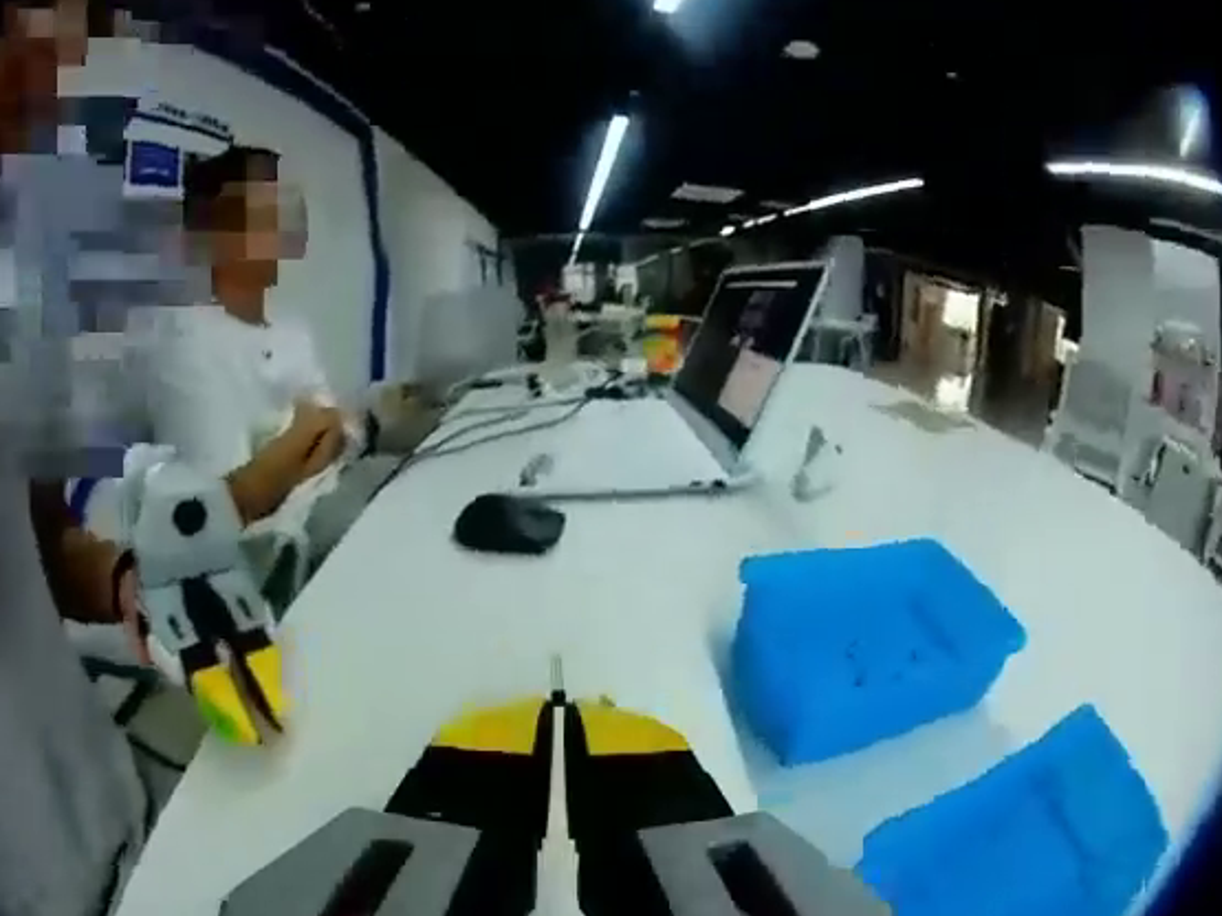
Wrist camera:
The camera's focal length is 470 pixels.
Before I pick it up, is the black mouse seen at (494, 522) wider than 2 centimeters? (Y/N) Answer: Y
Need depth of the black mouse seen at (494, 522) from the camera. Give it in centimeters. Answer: 39 centimeters
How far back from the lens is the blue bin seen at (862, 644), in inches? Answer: 10 inches
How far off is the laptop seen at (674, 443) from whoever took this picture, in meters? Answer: 0.58 meters
